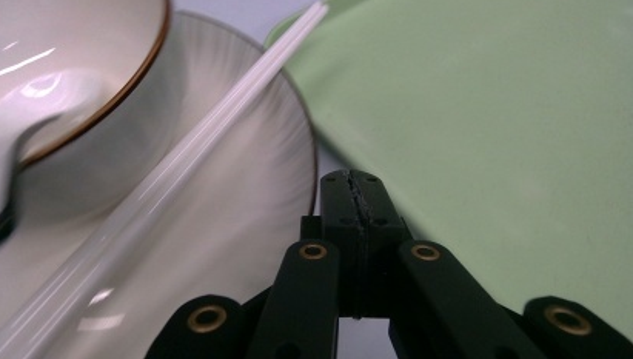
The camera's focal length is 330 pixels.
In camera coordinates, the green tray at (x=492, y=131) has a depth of 17.0 cm.
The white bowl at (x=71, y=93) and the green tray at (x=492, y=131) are 20.3 cm apart.
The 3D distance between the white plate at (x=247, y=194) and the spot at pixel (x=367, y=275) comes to 7.9 cm.
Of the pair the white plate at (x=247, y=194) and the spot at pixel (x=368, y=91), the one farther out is the spot at pixel (x=368, y=91).
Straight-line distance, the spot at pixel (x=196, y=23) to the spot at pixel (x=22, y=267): 12.6 cm.
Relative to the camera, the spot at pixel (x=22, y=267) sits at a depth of 12.8 cm.
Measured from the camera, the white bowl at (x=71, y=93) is 15.1 cm away.
